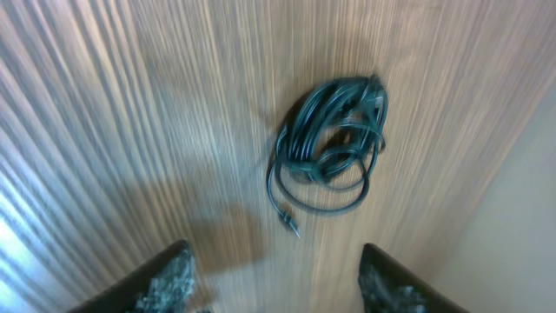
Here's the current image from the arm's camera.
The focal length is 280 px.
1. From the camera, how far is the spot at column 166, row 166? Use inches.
7
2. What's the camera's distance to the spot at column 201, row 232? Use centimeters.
24
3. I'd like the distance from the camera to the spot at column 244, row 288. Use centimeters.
32
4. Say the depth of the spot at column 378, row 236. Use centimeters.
41
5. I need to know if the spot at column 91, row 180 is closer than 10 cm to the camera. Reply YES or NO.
NO.
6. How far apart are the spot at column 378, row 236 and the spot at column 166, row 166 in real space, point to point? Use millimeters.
333
